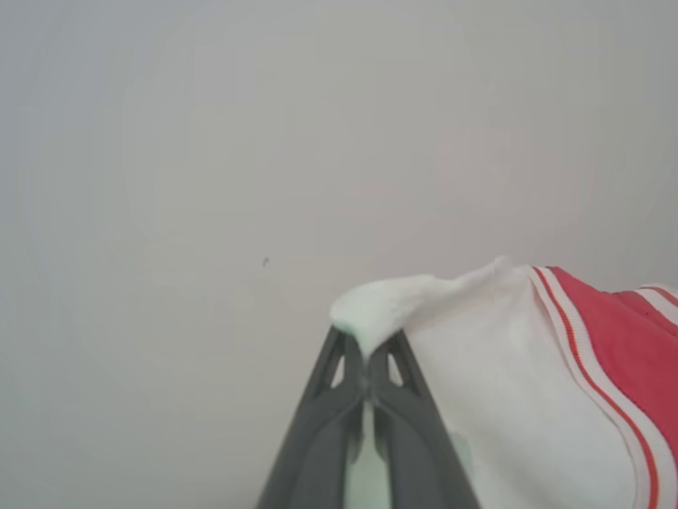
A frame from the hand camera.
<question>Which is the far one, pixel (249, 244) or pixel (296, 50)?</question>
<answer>pixel (249, 244)</answer>
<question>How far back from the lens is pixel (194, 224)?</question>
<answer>~45.4 centimeters</answer>
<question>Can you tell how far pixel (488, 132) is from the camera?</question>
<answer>~42.7 centimeters</answer>
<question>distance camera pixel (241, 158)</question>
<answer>~43.0 centimeters</answer>
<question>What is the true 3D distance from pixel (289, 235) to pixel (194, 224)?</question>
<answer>~9.1 centimeters</answer>
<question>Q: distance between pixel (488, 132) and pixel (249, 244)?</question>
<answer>~25.7 centimeters</answer>
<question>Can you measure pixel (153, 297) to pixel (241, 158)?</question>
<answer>~17.3 centimeters</answer>
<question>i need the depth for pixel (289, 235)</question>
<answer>~46.1 centimeters</answer>
